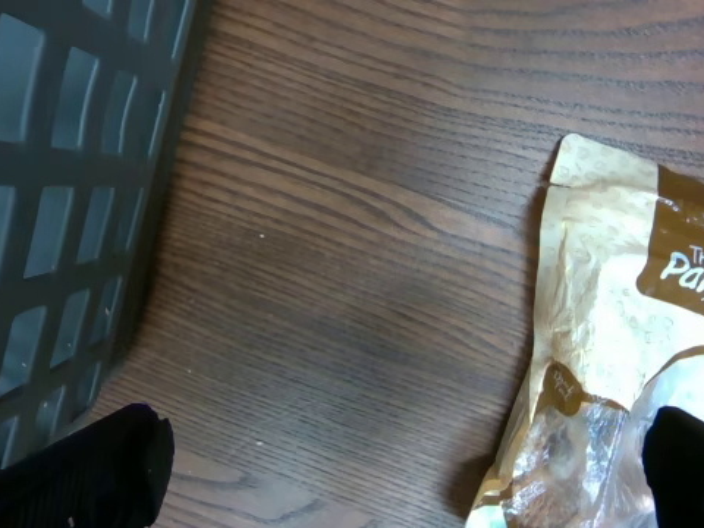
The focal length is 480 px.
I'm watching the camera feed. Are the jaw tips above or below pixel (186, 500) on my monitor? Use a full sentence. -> The jaw tips appear above pixel (186, 500) in the picture.
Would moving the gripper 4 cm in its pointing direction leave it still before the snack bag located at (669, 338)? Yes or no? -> yes
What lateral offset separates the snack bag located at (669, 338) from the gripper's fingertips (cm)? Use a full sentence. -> The left/right gap between the gripper fingers and the snack bag located at (669, 338) measures 11.8 cm right.
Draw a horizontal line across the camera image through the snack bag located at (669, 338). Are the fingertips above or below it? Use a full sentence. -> In the camera image, the fingertips are below the snack bag located at (669, 338).
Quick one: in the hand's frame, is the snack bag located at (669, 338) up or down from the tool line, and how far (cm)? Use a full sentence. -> The up/down offset of the snack bag located at (669, 338) from the tool axis, in the gripper frame, is 4.3 cm down.
